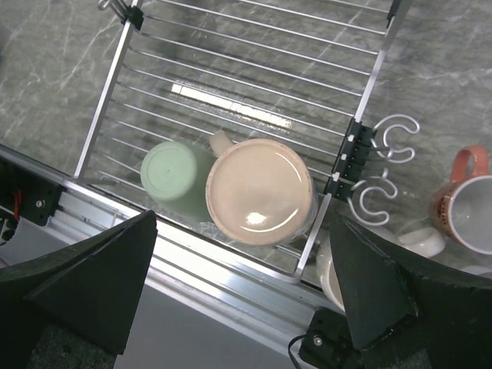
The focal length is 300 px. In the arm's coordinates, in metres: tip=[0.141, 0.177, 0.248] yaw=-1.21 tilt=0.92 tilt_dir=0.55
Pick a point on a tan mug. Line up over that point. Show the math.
Tan mug: pixel (260, 192)
Where the gripper would land: (265, 212)
Error right in the image ≈ -0.005 m
Error up in the image ≈ 0.013 m
Image right, in the arm's axes = (cos(yaw), sin(yaw)) = (cos(-1.21), sin(-1.21)) = (0.353, -0.936)
Image up, in the arm's axes = (-sin(yaw), cos(yaw)) = (0.936, 0.353)
Move = error right * image right + error up * image up = -0.005 * (0.353, -0.936) + 0.013 * (0.936, 0.353) = (0.010, 0.009) m
New position = tip + move = (0.141, 0.177) + (0.010, 0.009) = (0.151, 0.186) m
Length of the move = sqrt(0.010^2 + 0.009^2) = 0.013 m
Lined up before moving (within 0.02 m)? 0.013 < 0.02, so yes
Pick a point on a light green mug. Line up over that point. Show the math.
Light green mug: pixel (175, 175)
Where the gripper would land: (265, 212)
Error right in the image ≈ -0.084 m
Error up in the image ≈ 0.026 m
Image right, in the arm's axes = (cos(yaw), sin(yaw)) = (cos(-1.21), sin(-1.21)) = (0.353, -0.936)
Image up, in the arm's axes = (-sin(yaw), cos(yaw)) = (0.936, 0.353)
Move = error right * image right + error up * image up = -0.084 * (0.353, -0.936) + 0.026 * (0.936, 0.353) = (-0.005, 0.088) m
New position = tip + move = (0.141, 0.177) + (-0.005, 0.088) = (0.136, 0.265) m
Length of the move = sqrt((-0.005)^2 + 0.088^2) = 0.088 m
Lined up before moving (within 0.02 m)? 0.088 >= 0.02, so no
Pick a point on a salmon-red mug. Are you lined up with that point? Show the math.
Salmon-red mug: pixel (461, 207)
Where the gripper would land: (265, 212)
Error right in the image ≈ 0.187 m
Error up in the image ≈ -0.004 m
Image right, in the arm's axes = (cos(yaw), sin(yaw)) = (cos(-1.21), sin(-1.21)) = (0.353, -0.936)
Image up, in the arm's axes = (-sin(yaw), cos(yaw)) = (0.936, 0.353)
Move = error right * image right + error up * image up = 0.187 * (0.353, -0.936) + (-0.004) * (0.936, 0.353) = (0.062, -0.176) m
New position = tip + move = (0.141, 0.177) + (0.062, -0.176) = (0.203, 0.001) m
Length of the move = sqrt(0.062^2 + (-0.176)^2) = 0.187 m
Lined up (within 0.02 m)? 0.187 >= 0.02, so no
